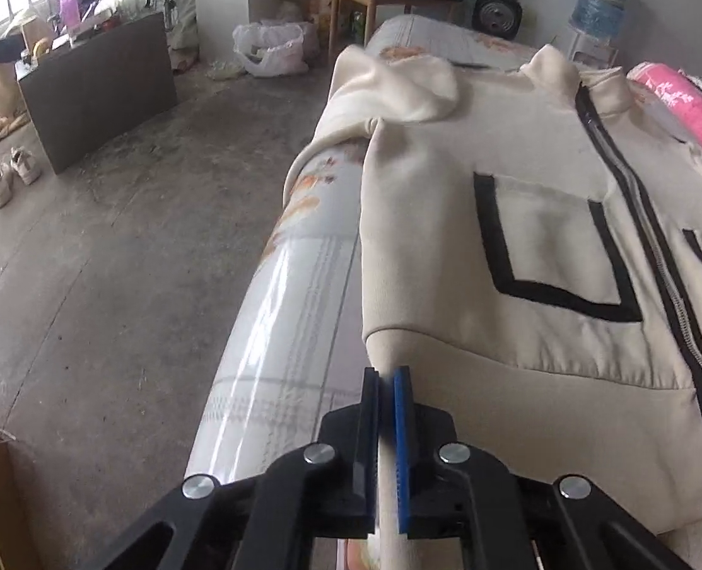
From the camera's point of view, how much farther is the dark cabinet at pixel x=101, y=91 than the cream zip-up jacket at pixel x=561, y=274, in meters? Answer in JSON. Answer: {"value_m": 0.779}
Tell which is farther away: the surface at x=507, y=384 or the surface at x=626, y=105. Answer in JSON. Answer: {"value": "surface at x=626, y=105"}
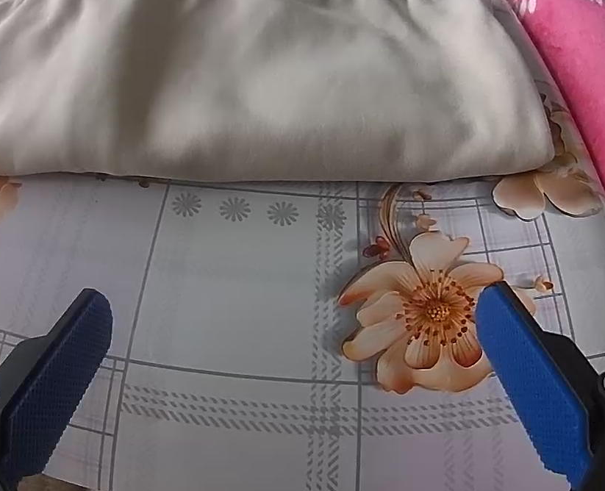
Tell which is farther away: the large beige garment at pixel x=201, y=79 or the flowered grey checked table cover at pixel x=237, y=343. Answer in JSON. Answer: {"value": "large beige garment"}
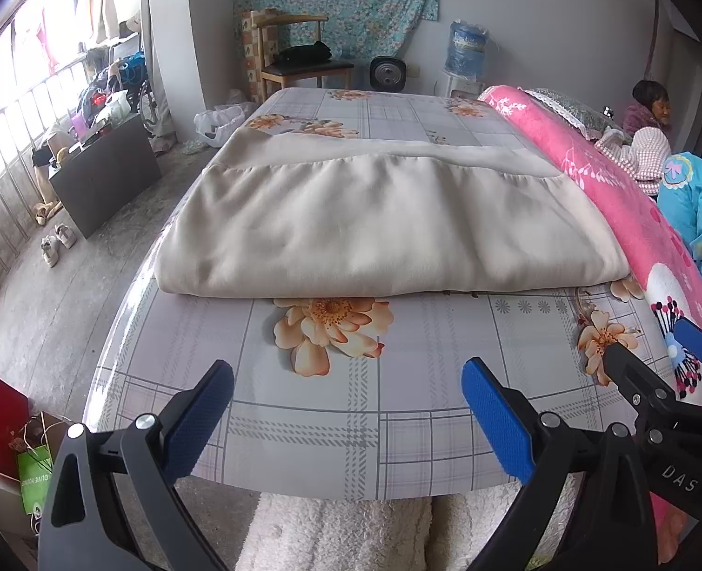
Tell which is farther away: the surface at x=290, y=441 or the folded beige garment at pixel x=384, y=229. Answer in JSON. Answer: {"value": "folded beige garment at pixel x=384, y=229"}
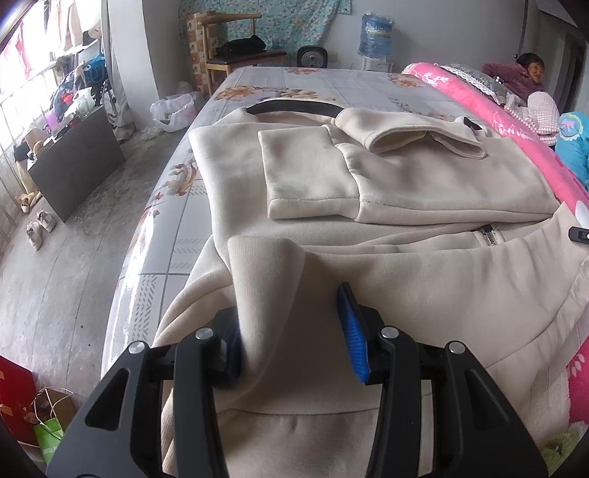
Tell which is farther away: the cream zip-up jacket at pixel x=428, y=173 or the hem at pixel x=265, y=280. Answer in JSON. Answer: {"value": "cream zip-up jacket"}
